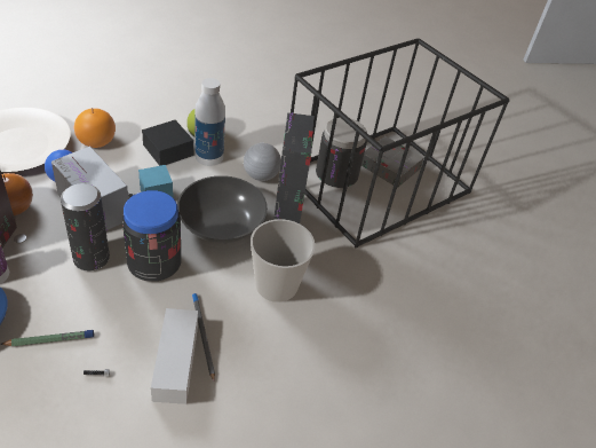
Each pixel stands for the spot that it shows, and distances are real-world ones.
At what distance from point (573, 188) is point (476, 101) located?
0.965 feet

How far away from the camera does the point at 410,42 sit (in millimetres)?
1069

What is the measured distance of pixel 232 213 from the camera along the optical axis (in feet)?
3.31

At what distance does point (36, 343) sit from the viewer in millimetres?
802

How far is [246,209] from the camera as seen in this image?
3.323 ft

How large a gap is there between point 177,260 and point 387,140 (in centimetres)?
48.1

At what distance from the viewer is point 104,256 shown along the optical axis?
2.929 ft

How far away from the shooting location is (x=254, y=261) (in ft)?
2.80

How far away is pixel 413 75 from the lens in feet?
4.55

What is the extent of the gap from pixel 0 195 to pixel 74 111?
1.103 ft

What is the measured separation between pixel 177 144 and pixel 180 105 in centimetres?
17.3

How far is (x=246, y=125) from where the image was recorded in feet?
3.89

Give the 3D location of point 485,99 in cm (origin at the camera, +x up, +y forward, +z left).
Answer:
(27.6, 134.9, -41.3)

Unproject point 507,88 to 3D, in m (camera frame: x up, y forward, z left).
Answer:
(0.307, 1.389, -0.475)

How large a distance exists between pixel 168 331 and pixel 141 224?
0.484ft

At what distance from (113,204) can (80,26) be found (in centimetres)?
65.4

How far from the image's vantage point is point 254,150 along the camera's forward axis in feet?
3.40

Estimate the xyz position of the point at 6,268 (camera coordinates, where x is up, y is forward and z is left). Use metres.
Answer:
(-0.064, 0.864, 0.417)
